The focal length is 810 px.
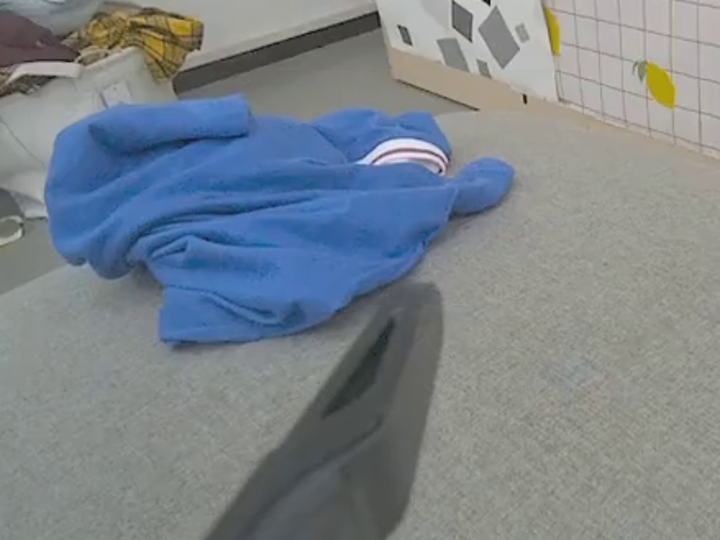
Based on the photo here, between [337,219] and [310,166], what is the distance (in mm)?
61

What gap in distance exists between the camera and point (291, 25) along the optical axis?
84.77 inches

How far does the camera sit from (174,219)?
440 mm

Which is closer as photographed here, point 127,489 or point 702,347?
point 702,347

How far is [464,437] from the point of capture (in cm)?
31.0

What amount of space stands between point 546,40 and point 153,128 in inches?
37.98

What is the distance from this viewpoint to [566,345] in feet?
1.115

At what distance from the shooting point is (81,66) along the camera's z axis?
4.864 feet

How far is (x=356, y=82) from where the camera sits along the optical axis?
1.892 meters

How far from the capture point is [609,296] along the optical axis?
362mm

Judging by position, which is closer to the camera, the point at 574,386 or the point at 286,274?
the point at 574,386

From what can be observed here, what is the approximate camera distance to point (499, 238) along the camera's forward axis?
0.433 metres

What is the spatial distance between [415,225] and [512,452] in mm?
158

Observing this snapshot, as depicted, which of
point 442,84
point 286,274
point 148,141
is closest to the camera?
point 286,274

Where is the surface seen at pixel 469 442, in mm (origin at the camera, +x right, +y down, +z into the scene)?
(42, 65, 308)

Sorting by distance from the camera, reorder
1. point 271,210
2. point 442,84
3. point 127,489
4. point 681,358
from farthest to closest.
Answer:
point 442,84, point 271,210, point 127,489, point 681,358

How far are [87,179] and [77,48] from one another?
1.168 metres

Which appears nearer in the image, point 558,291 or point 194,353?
point 558,291

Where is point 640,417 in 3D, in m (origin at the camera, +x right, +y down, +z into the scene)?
(0.104, 0.056, 0.292)

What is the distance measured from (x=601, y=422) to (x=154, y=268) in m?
0.243

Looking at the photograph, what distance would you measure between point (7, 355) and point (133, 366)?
3.51 inches

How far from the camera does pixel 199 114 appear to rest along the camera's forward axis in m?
0.477

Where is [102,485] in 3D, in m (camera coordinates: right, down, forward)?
(-0.098, 0.085, 0.357)
